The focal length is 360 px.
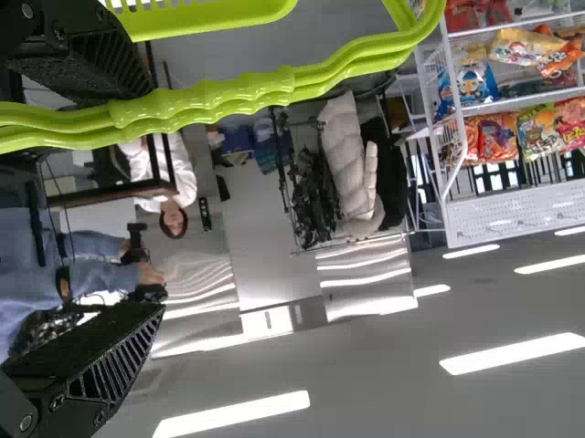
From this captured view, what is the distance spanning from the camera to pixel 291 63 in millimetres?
2846

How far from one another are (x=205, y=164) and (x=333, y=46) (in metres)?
1.820

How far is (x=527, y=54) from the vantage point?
1366 millimetres

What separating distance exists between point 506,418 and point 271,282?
9.605 feet

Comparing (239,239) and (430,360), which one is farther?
(239,239)

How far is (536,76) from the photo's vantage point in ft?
5.602

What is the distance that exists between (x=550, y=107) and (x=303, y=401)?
258.8cm

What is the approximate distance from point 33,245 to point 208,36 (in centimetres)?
173.7

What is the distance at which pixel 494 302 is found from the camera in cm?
445.1

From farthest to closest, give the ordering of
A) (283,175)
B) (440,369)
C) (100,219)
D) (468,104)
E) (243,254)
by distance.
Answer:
1. (243,254)
2. (283,175)
3. (440,369)
4. (100,219)
5. (468,104)

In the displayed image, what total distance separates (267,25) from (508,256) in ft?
20.593

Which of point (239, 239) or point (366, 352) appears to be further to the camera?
point (239, 239)

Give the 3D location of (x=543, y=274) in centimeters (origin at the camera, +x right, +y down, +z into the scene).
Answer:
(367.0, 85.8, 518.5)

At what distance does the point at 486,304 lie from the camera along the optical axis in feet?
14.663

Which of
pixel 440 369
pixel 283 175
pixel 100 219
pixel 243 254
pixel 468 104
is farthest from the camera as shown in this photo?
pixel 243 254

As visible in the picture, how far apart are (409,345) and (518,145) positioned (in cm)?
271.3

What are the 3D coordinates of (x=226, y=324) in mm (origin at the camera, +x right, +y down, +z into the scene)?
(-712, 1187, 3901)

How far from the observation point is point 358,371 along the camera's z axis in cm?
332.3

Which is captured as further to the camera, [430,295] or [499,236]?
[430,295]

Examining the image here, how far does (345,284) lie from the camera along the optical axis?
390.2 cm

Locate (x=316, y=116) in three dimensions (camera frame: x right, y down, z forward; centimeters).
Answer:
(25.1, -100.0, 361.0)

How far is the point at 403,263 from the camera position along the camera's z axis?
3910mm

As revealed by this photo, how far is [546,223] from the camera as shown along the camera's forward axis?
1.547m
